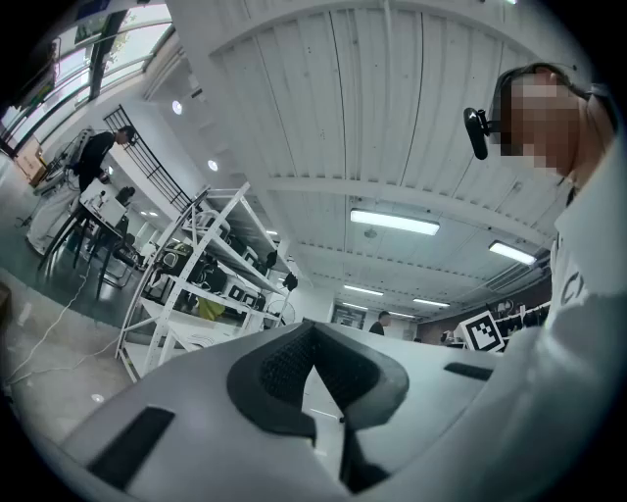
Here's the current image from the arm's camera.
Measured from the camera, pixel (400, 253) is 287 cm away.
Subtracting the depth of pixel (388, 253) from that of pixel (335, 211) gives -56 cm.
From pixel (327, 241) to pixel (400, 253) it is 161 cm.
